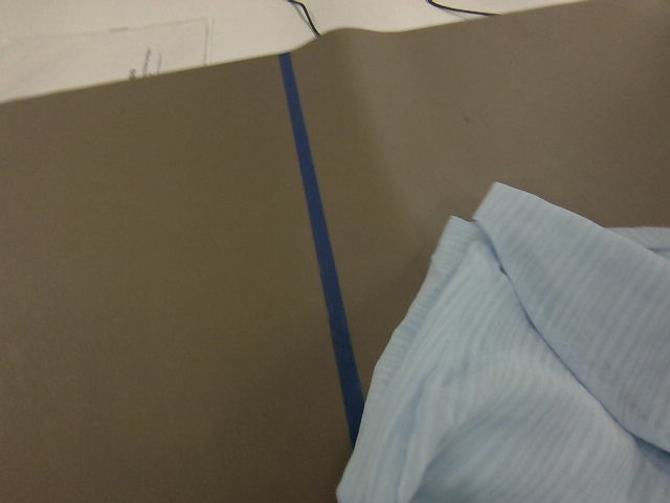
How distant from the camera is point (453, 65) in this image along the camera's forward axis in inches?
15.25

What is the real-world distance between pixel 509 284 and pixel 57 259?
0.910ft

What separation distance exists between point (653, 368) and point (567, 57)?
10.21 inches

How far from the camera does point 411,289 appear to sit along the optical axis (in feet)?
0.913

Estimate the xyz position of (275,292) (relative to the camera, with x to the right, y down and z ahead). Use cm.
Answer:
(-3.5, 2.3, 28.4)

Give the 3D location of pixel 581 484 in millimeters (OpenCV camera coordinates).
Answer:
(104, 97, 205)

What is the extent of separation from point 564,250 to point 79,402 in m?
0.274

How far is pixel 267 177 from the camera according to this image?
1.102ft

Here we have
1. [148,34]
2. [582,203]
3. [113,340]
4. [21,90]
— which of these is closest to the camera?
[113,340]

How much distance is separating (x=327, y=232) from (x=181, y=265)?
9.2cm

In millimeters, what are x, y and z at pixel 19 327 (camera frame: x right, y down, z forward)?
(-186, 43, 286)

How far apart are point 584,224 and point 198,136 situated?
0.882ft

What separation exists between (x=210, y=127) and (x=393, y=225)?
6.52 inches

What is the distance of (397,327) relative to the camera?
0.872 ft

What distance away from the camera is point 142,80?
410 mm

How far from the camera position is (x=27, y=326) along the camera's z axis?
0.938ft

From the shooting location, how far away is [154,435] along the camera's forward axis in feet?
0.804

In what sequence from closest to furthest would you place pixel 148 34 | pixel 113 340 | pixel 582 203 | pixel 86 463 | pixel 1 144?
pixel 86 463 → pixel 113 340 → pixel 582 203 → pixel 1 144 → pixel 148 34

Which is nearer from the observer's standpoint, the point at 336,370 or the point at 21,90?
the point at 336,370

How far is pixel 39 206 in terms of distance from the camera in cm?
33.9

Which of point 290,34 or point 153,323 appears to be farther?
point 290,34

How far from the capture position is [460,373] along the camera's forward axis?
0.231 meters

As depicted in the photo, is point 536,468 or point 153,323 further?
point 153,323
